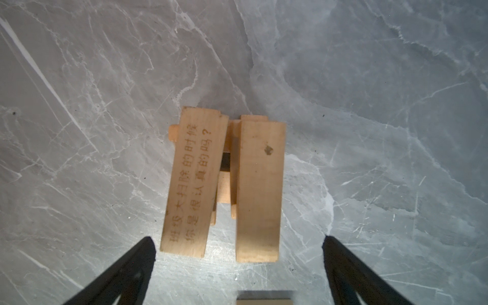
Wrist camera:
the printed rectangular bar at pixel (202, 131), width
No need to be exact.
About 1 inch.

